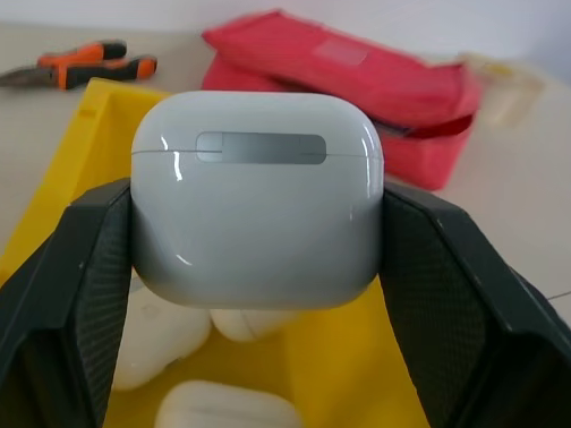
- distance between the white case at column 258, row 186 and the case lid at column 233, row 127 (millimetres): 12
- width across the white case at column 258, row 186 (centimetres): 4.9
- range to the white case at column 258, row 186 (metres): 0.086
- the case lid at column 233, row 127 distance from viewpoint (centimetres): 8.7
